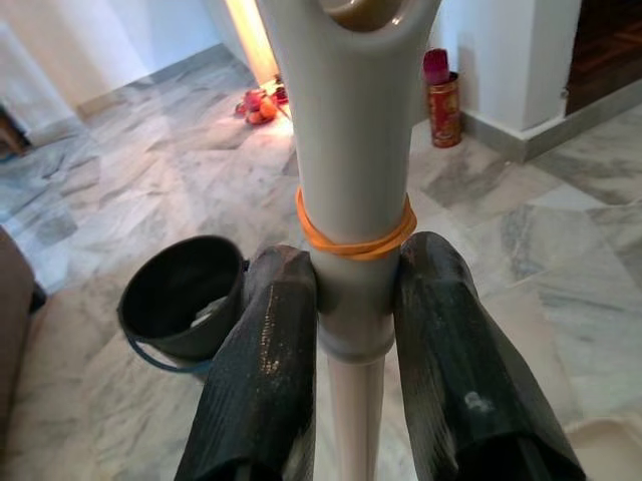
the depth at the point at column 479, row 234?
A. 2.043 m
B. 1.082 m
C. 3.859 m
B. 1.082 m
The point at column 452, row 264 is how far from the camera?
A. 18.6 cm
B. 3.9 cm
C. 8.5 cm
C. 8.5 cm
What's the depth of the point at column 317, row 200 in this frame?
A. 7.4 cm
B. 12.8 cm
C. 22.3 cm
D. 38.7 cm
A. 7.4 cm
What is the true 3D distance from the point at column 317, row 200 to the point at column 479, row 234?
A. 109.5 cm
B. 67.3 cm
A. 109.5 cm
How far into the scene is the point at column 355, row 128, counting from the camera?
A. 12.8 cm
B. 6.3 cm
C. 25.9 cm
B. 6.3 cm
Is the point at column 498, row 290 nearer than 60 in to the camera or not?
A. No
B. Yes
B. Yes
